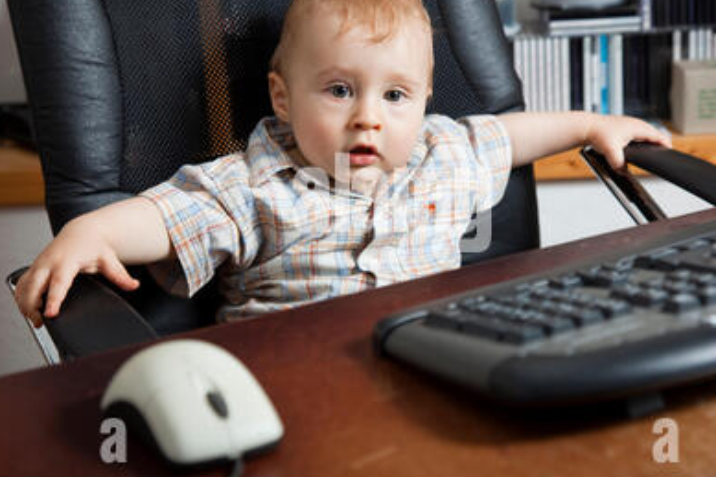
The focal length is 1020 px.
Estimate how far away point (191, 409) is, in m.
0.510
